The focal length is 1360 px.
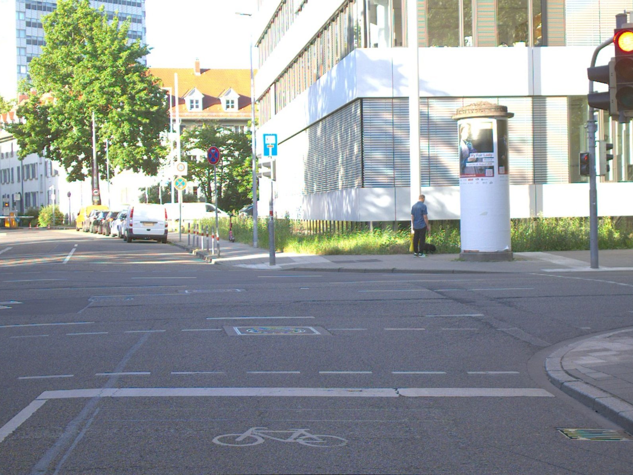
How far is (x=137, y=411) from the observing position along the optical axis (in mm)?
10491

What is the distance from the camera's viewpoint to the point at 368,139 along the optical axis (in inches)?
1898

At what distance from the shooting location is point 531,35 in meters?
52.1

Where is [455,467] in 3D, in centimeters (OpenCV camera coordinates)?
(85, 140, 831)

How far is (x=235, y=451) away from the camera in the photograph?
8797 mm

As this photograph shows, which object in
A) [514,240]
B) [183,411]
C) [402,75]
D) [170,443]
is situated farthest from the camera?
[402,75]

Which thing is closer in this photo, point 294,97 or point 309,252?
point 309,252

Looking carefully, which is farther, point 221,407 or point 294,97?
point 294,97

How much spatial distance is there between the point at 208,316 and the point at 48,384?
6778mm

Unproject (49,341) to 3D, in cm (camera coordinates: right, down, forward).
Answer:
(-315, 122, 1600)

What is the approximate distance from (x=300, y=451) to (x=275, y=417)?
1.57 meters

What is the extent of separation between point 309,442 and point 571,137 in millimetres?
39998

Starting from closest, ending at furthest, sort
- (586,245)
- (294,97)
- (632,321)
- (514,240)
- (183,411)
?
(183,411) → (632,321) → (514,240) → (586,245) → (294,97)

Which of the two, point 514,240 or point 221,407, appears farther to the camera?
point 514,240

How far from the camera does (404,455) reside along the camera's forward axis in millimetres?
8691

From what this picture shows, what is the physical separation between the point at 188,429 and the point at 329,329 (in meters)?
7.62

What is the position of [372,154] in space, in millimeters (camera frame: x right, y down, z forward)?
(1947, -2858, 47350)

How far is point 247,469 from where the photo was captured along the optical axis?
8138 mm

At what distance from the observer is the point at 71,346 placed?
15.3m

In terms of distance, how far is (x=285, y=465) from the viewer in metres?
8.27

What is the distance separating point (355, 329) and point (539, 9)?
3730cm

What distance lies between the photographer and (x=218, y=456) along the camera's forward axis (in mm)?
8562

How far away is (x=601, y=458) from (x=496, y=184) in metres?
27.7
